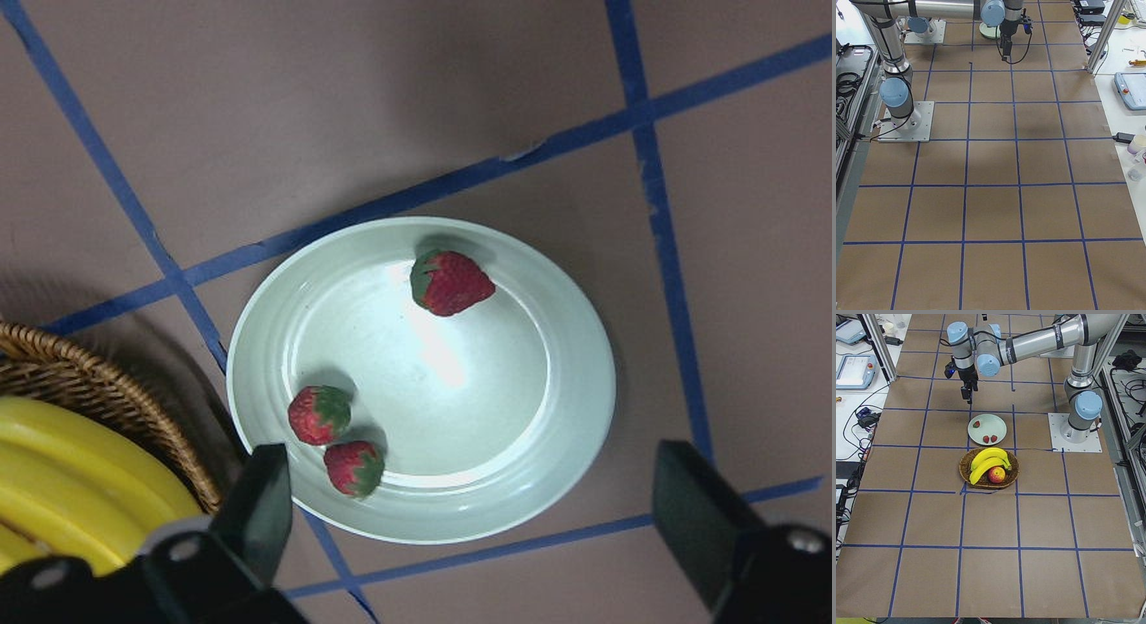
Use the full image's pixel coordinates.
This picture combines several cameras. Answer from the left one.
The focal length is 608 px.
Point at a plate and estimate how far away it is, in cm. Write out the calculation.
Position in the image: (509, 389)
Edge pixels: (227, 379), (615, 379)
Span in the image = 615 - 227 = 388 px
Real span ~ 19.6 cm
Distance from the camera = focal length * real span / span in the image = 608 * 19.6 / 388 = 30.7 cm
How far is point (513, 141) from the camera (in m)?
0.273
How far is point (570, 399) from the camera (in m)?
0.318
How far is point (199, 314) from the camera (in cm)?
32.1
